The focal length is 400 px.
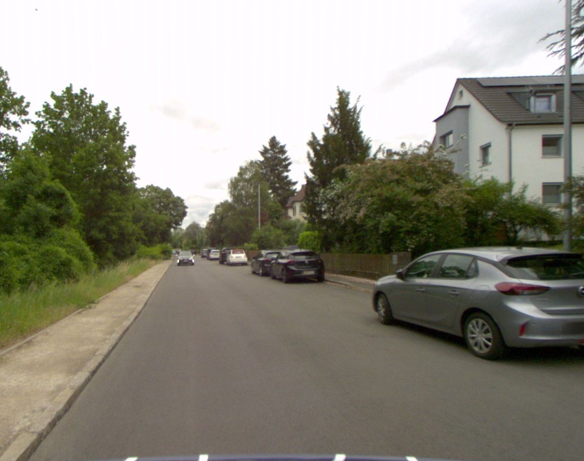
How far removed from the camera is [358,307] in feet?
35.4

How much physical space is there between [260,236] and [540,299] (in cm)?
3337

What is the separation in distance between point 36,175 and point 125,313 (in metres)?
12.4

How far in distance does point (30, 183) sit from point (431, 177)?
674 inches

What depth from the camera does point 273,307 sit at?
10.8 m

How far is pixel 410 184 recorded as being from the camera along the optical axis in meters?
16.1

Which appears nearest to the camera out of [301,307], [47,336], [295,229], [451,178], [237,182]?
[47,336]

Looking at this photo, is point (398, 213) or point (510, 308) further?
point (398, 213)

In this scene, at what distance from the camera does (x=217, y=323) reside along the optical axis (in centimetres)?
879

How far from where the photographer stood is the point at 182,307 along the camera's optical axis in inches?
437

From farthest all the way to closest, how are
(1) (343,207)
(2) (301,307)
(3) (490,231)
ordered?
(3) (490,231)
(1) (343,207)
(2) (301,307)

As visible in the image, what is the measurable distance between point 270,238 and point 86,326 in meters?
30.2

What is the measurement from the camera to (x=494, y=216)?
2268 cm

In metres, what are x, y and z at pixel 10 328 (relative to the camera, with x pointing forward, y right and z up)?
(6.19, -4.96, -1.72)

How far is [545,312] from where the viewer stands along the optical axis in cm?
539

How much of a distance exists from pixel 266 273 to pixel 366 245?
22.0 ft

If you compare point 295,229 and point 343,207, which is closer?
point 343,207

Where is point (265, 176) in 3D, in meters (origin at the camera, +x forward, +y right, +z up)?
(81.16, -6.10, 10.66)

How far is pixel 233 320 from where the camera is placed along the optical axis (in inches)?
357

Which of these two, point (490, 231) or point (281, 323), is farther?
point (490, 231)

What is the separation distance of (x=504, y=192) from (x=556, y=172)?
6.17 m

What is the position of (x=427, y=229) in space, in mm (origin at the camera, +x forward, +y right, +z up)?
(15395, 4414, -12)

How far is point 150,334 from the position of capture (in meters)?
7.64
